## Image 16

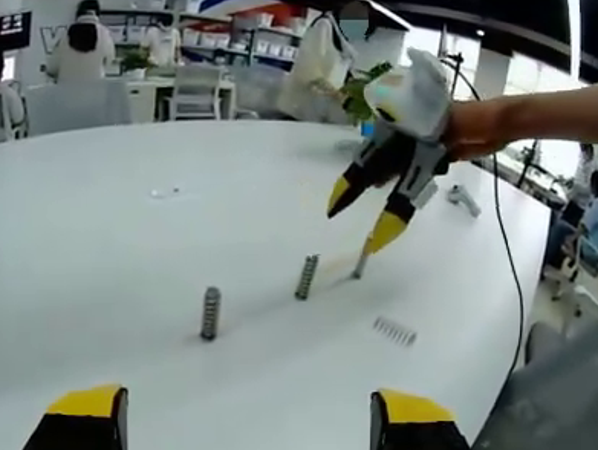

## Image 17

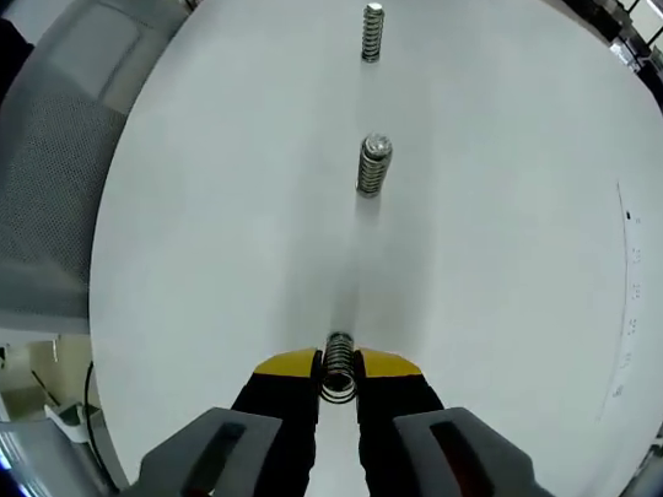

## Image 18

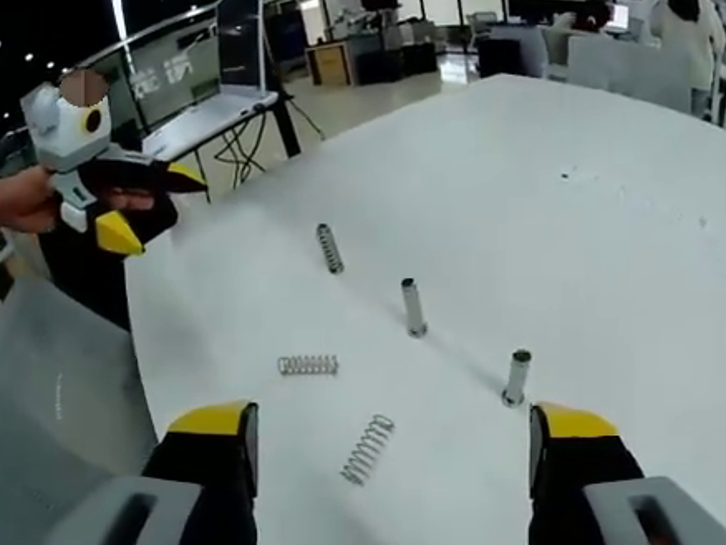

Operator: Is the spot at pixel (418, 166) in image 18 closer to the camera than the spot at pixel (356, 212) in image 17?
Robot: no
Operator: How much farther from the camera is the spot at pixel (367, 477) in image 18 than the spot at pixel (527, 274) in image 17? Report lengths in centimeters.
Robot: 5.9
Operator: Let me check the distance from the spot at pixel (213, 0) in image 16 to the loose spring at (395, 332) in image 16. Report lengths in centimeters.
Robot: 616.6
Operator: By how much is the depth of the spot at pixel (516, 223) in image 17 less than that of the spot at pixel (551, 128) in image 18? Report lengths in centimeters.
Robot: 41.2
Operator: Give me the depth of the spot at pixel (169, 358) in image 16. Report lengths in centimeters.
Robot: 25.3
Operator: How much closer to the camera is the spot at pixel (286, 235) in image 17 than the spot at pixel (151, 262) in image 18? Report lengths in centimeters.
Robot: 34.3
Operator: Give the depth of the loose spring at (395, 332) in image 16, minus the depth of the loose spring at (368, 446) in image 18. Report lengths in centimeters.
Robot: 12.4
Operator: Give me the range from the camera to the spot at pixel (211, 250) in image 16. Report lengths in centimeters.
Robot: 42.0
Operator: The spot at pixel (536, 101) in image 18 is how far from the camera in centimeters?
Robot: 71.0
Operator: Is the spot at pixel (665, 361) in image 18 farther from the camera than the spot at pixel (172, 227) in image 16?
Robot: no
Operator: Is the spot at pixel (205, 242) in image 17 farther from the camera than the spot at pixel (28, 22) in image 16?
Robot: no
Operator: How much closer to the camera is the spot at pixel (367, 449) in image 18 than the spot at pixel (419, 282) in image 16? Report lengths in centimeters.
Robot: 23.6
